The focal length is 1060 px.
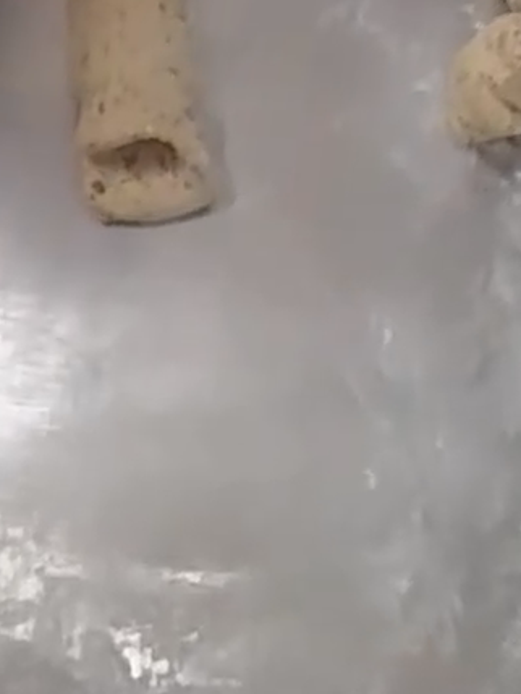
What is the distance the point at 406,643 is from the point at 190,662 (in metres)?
0.085

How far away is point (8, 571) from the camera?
1.460ft

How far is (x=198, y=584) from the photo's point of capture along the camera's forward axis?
1.483ft

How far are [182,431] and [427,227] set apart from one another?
0.152 m

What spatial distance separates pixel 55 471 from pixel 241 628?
9.7cm

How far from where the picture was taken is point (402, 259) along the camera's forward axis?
1.659ft

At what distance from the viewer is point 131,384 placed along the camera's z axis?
477 mm

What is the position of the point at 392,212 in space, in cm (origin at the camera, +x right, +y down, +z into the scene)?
(6.2, -6.5, 51.3)

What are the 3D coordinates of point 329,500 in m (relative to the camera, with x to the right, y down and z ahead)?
(0.027, 0.061, 0.462)

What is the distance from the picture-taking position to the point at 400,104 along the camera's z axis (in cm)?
53.1

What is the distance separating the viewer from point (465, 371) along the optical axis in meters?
0.486

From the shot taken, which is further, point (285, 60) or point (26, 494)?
point (285, 60)

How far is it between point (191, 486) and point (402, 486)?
0.285 ft

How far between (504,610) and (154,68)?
0.888 ft

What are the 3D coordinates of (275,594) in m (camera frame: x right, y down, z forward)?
(0.005, 0.096, 0.452)

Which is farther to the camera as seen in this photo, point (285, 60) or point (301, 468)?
point (285, 60)

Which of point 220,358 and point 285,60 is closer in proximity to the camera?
point 220,358

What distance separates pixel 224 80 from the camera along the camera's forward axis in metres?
0.535

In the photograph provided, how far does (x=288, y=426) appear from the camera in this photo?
471mm

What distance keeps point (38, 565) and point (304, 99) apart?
0.255 metres

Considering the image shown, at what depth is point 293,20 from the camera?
53.6 cm
